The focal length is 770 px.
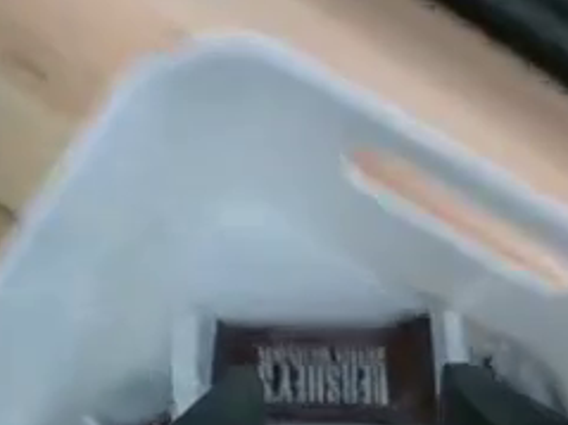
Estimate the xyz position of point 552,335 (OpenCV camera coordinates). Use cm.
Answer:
(6.4, 2.9, 18.0)

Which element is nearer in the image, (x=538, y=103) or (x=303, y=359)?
(x=303, y=359)

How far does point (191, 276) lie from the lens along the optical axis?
0.705 ft

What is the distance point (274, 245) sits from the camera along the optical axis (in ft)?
0.717

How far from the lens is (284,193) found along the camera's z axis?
0.201 metres

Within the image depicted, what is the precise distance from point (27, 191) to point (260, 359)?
8.3cm

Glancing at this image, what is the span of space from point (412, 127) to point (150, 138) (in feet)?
0.173

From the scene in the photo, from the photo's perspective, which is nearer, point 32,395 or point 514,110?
point 32,395

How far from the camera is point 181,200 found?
0.207m

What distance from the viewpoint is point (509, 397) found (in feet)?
0.301

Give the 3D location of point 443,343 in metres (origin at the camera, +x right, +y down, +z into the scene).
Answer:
(0.043, 0.036, 0.207)

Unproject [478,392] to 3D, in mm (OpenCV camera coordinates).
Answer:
(24, 22, 94)

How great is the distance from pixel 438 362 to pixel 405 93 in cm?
8.3

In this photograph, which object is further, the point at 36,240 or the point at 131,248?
the point at 131,248

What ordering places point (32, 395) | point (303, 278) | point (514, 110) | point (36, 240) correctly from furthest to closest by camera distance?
point (514, 110) → point (303, 278) → point (32, 395) → point (36, 240)

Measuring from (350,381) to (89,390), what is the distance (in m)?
0.069

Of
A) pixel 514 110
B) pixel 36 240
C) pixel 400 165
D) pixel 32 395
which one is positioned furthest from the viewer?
pixel 514 110

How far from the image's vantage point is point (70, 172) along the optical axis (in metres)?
0.142

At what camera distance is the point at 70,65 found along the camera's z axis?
236mm

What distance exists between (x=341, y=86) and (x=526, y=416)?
83 millimetres

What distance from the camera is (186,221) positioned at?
216 millimetres

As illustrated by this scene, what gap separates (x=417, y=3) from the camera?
0.810 ft

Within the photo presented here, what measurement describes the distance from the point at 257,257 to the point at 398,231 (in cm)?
4.8
